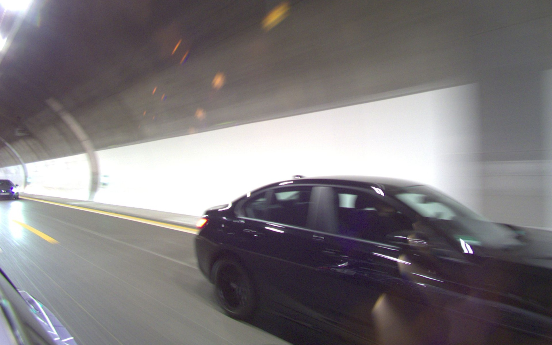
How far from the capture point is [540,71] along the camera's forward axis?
4.50m

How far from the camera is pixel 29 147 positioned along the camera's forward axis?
25.4 meters

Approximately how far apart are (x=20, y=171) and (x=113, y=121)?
2759cm

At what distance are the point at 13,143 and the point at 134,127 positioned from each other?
23654mm

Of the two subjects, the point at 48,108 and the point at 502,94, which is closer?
the point at 502,94

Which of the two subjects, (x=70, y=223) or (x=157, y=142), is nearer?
(x=70, y=223)

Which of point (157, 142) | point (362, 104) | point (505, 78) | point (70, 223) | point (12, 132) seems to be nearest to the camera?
point (505, 78)

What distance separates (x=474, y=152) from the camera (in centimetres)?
520

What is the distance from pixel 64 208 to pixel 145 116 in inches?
274

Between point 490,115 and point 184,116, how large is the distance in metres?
8.95

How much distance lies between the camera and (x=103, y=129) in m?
15.1

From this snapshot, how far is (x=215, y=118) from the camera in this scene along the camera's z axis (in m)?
9.46

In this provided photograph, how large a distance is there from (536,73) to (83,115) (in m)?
18.0

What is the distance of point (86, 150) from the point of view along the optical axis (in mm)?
18028

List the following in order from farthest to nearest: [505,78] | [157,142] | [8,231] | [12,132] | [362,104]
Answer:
1. [12,132]
2. [157,142]
3. [8,231]
4. [362,104]
5. [505,78]

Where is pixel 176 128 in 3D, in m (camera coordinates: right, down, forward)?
(-3.72, -1.63, 11.17)

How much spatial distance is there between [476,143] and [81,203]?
19.4m

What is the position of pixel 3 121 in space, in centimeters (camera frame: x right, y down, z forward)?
(-2197, -400, 2347)

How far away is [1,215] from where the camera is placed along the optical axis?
12.0m

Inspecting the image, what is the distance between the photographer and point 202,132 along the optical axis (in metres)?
10.3

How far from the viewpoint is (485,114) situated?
4.99m

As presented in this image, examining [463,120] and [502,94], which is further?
[463,120]

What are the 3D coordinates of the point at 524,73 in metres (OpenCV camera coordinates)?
(4.08, -1.53, 4.62)
